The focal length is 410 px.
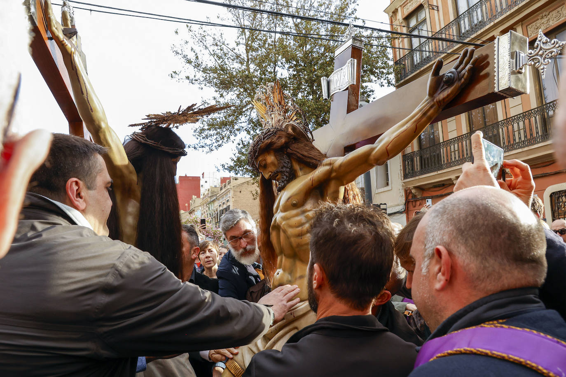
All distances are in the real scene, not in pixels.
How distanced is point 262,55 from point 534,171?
806 cm

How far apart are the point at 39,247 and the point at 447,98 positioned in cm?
217

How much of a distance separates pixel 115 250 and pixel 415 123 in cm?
186

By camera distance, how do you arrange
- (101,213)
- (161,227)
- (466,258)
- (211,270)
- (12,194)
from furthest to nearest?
(211,270) → (161,227) → (101,213) → (466,258) → (12,194)

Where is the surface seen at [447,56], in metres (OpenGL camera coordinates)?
(5.47, 4.39, -13.62)

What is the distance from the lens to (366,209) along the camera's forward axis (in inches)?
66.7

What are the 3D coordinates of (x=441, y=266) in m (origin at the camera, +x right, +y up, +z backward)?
(0.42, -0.21, -1.09)

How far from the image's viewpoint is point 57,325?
3.68ft

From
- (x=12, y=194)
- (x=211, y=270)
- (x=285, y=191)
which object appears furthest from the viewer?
(x=211, y=270)

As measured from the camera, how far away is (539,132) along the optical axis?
1048cm

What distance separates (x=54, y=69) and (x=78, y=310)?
1.16 m

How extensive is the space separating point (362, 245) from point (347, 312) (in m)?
0.25

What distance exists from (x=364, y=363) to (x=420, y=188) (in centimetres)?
1462

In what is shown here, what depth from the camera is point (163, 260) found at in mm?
2057

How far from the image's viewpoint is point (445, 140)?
1370 cm

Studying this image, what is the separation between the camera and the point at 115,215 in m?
2.07

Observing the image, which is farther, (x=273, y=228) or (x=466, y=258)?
(x=273, y=228)

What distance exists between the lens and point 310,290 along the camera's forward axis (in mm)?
1606

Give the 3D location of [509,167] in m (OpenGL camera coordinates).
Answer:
(0.95, 0.09, -1.72)

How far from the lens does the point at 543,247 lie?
3.40ft

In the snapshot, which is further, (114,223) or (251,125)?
(251,125)

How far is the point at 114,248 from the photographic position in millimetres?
1217

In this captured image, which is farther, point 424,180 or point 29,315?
point 424,180
